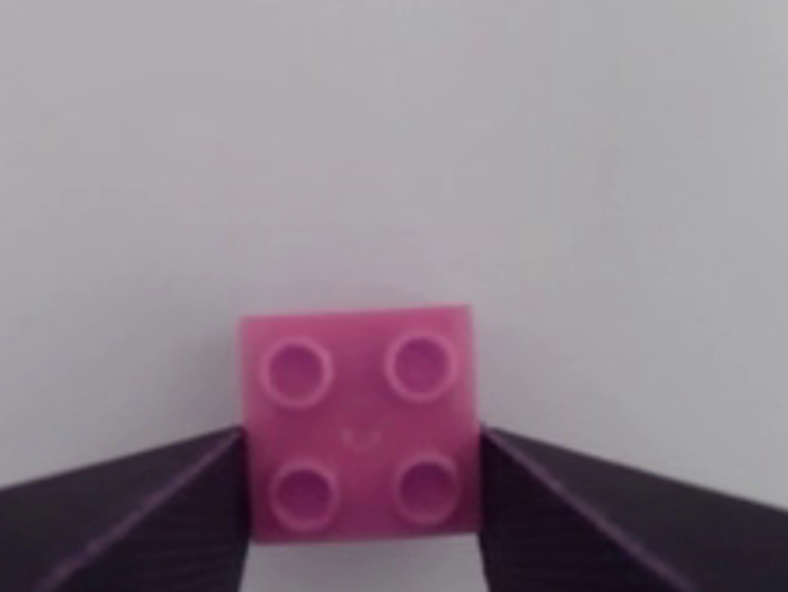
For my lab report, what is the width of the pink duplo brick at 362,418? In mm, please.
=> 30 millimetres
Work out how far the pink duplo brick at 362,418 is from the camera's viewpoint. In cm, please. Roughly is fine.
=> 10 centimetres
